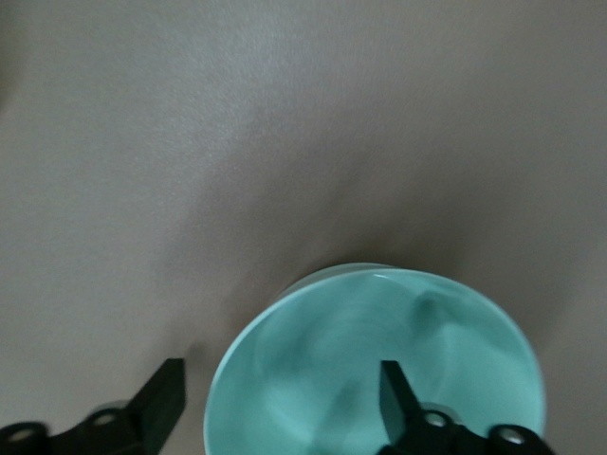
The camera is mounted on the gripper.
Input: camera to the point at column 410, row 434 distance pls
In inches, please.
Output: It's 3.9 inches away.
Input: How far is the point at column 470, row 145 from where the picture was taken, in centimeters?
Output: Estimated at 15.0 centimeters.
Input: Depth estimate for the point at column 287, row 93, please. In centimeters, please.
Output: 14.2 centimeters from the camera.
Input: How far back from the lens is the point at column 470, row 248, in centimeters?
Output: Depth: 15.9 centimeters.
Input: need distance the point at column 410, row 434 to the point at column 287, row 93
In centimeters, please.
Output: Somewhere around 12.3 centimeters.
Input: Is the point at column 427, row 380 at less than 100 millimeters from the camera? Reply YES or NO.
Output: NO
